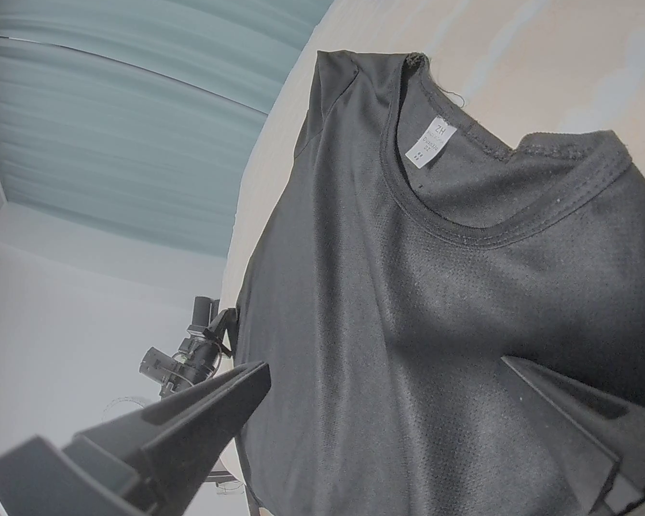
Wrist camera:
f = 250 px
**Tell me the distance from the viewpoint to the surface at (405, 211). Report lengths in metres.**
0.138 m.

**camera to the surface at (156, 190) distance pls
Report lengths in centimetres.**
185.5 cm.

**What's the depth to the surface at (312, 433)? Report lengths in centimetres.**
19.8 cm.

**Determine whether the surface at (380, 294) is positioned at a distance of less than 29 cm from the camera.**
Yes.

